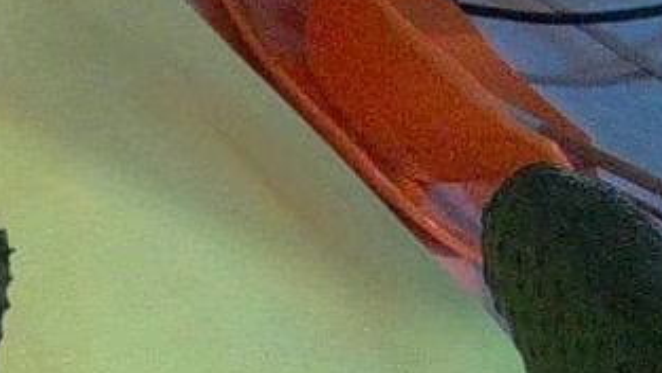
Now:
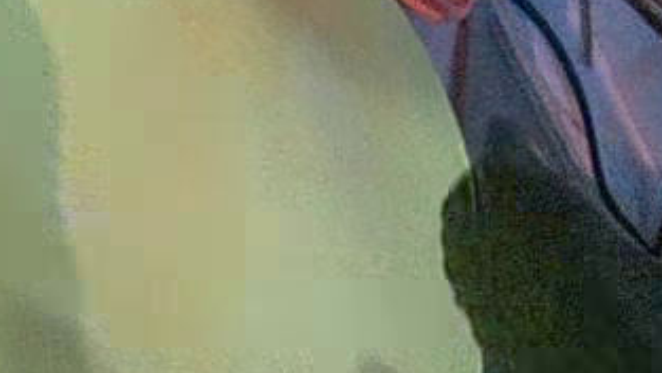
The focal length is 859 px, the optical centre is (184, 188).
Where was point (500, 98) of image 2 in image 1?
hidden
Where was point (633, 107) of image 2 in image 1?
out of view
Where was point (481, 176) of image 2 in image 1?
on the gripper
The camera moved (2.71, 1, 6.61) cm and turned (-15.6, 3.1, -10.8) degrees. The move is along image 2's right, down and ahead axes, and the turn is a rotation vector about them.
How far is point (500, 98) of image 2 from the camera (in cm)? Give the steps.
In image 1: hidden, so can't triangulate
Depth ≈ 40.4 cm
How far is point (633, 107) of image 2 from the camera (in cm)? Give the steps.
In image 1: out of view, so can't triangulate
Depth ≈ 51.2 cm
